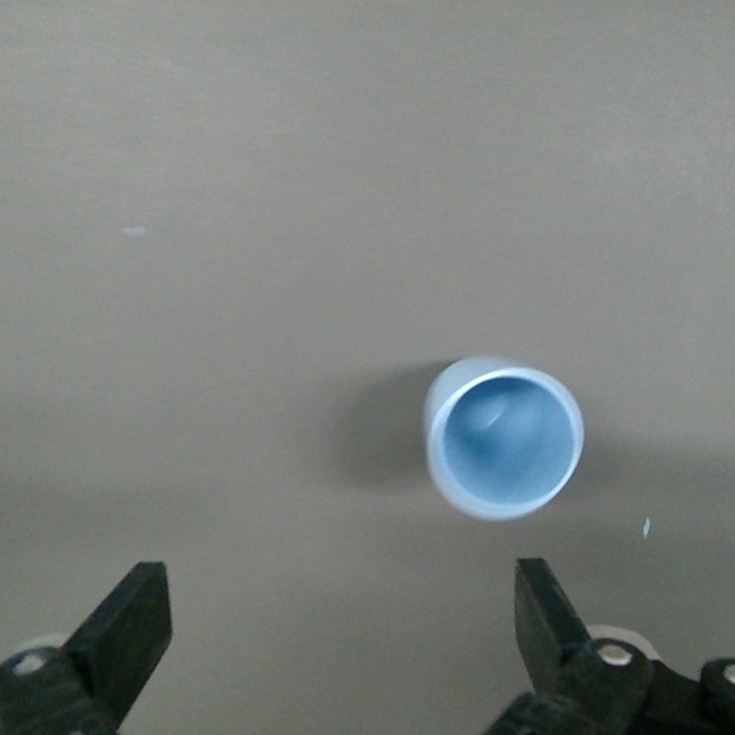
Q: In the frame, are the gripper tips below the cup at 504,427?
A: Yes.
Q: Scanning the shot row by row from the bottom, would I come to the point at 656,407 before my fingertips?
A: No.
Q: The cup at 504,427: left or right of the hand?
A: Right.
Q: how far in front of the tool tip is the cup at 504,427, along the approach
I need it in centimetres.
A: 24.4 cm.
